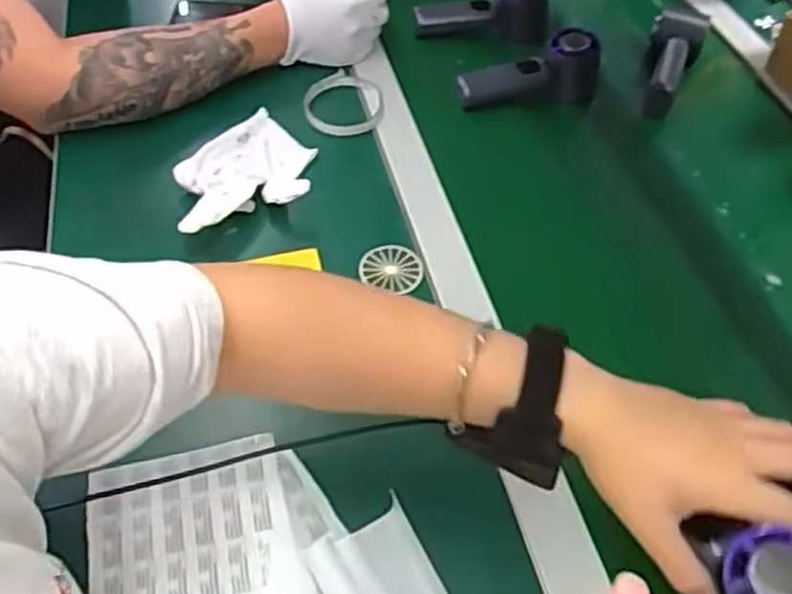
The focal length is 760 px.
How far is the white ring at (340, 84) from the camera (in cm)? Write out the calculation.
Edge pixels: (302, 105), (384, 105)
True size ≈ 8.4 cm
Apparent size = 384 - 302 = 82 px
Depth = focal length × true size / apparent size = 760 × 8.4 / 82 = 77.9 cm
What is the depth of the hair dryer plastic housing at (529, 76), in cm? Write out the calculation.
Edge pixels: (458, 77), (600, 69)
True size ≈ 14.9 cm
Apparent size = √((600 - 458)² + (77 - 69)²) = 142 px
Depth = focal length × true size / apparent size = 760 × 14.9 / 142 = 79.7 cm
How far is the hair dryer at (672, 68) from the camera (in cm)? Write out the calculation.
Edge pixels: (685, 11), (650, 118)
True size ≈ 12.2 cm
Apparent size = √((685 - 650)² + (118 - 11)²) = 113 px
Depth = focal length × true size / apparent size = 760 × 12.2 / 113 = 82.1 cm
